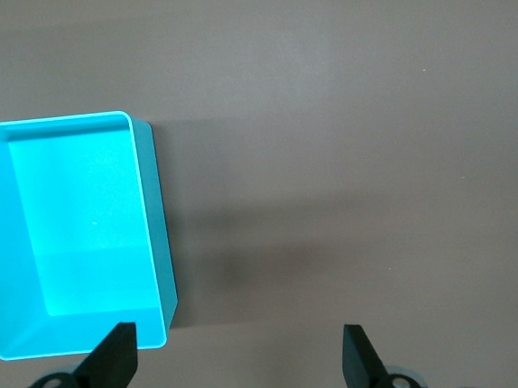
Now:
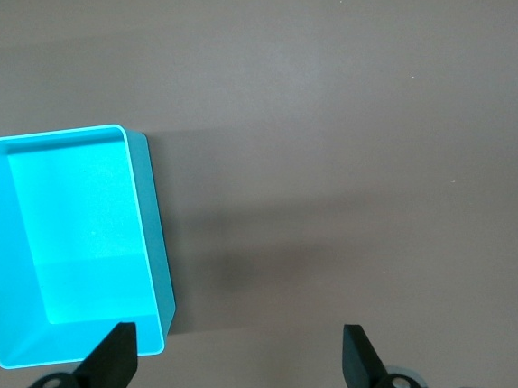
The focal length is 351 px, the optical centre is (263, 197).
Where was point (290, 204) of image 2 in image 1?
[296, 197]
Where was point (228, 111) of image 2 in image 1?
[236, 101]
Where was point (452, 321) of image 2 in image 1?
[458, 320]
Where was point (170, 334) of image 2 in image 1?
[172, 327]
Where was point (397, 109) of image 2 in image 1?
[408, 103]
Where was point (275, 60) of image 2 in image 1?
[285, 50]
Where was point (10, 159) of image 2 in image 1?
[10, 146]
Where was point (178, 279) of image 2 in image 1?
[180, 272]
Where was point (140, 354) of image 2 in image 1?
[141, 348]
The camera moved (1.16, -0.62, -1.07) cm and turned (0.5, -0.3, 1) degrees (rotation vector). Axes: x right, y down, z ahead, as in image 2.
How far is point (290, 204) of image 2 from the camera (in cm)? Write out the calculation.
In image 1: (296, 197)
Lens distortion: small
Corrected for the turn = (296, 197) rotated by (-0.5, 0.3, -1) degrees = (298, 199)
Parallax in x = 298 - 290 = 8 px, too small to triangulate
Depth by eye ~ 54.3 cm
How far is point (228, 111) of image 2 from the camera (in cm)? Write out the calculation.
In image 1: (236, 101)
Lens distortion: small
Corrected for the turn = (236, 101) rotated by (-0.5, 0.3, -1) degrees = (236, 105)
Parallax in x = 236 - 228 = 8 px, too small to triangulate
Depth by eye ~ 51.3 cm
